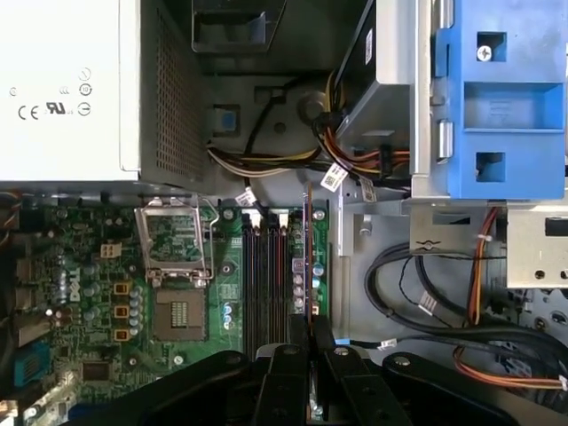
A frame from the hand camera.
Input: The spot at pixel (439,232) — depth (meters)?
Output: 0.24
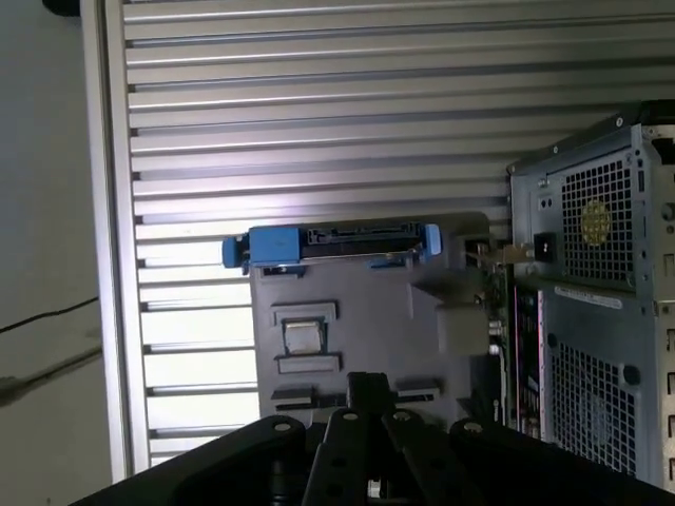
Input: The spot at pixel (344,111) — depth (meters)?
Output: 0.37
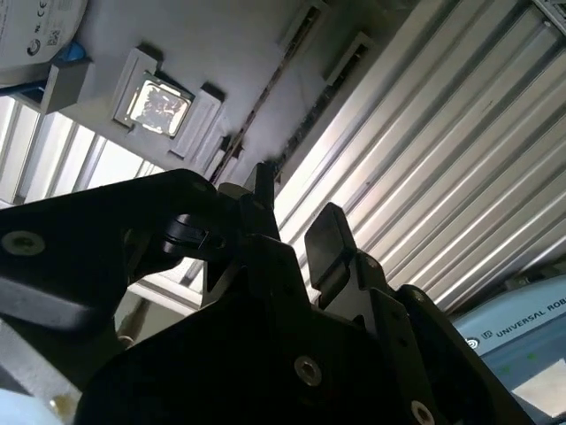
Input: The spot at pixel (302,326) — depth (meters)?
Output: 0.07
